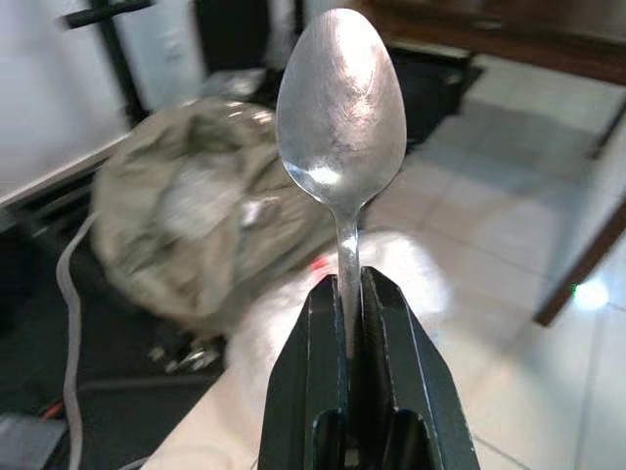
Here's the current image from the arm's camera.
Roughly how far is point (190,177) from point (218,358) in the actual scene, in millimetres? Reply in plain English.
Around 417 millimeters.
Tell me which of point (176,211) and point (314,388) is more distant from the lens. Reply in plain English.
Point (176,211).
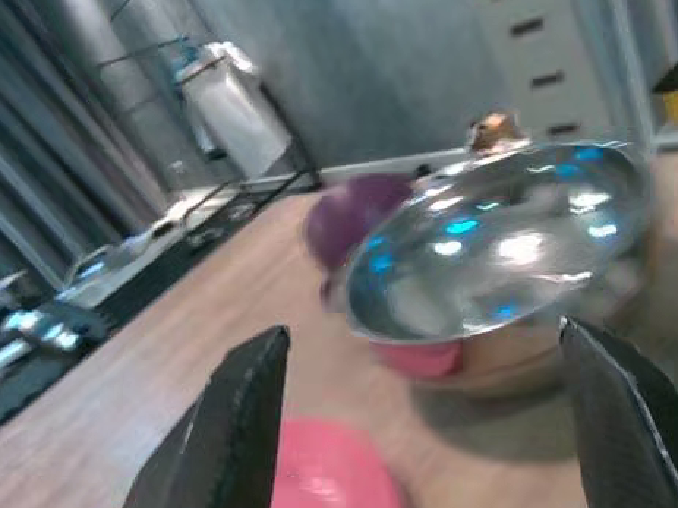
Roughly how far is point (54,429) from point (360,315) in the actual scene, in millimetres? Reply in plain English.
Around 392 millimeters.
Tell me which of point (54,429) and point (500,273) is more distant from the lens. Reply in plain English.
Point (54,429).
